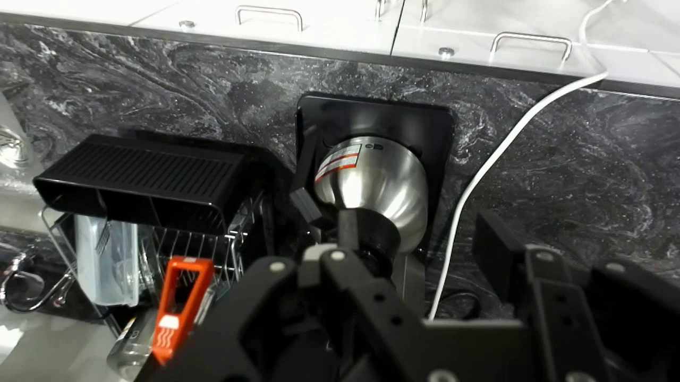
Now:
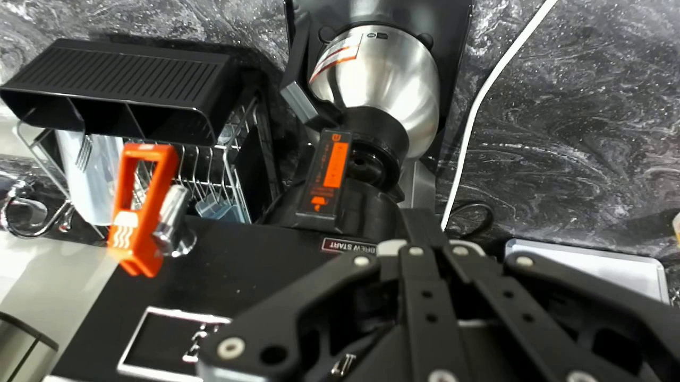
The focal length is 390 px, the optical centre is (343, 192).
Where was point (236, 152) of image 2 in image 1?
[242, 241]
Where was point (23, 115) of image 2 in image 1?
[51, 201]
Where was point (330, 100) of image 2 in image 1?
[332, 201]
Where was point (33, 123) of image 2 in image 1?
[58, 208]
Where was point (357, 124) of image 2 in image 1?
[355, 224]
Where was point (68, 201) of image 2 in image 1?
[66, 276]
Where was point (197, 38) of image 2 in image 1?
[215, 138]
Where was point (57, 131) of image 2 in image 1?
[77, 215]
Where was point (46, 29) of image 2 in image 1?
[80, 123]
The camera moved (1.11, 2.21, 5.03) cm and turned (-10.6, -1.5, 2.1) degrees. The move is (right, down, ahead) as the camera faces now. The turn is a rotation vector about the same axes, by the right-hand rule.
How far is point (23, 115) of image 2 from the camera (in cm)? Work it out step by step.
Match in image 1: (51, 201)
Lens distortion: small
Without the rotation = (51, 201) rotated by (10.6, 1.5, -2.1) degrees = (63, 139)
Parallax in x = 63 - 23 = 40 px
Pixels from centre = 63 - 343 = -280 px
Depth = (focal length · move right - pixels from centre · move ahead) / parallax = (390 · 1.11 - (-280) · 5.03) / 40 = (432.9 - (-1408.4)) / 40 = 1841.3 / 40 = 46.0 cm
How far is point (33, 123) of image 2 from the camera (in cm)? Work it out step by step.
Match in image 1: (58, 208)
Lens distortion: small
Without the rotation = (58, 208) rotated by (10.6, 1.5, -2.1) degrees = (71, 146)
Parallax in x = 71 - 33 = 38 px
Pixels from centre = 71 - 343 = -272 px
Depth = (focal length · move right - pixels from centre · move ahead) / parallax = (390 · 1.11 - (-272) · 5.03) / 38 = (432.9 - (-1368.16)) / 38 = 1801.06 / 38 = 47.4 cm
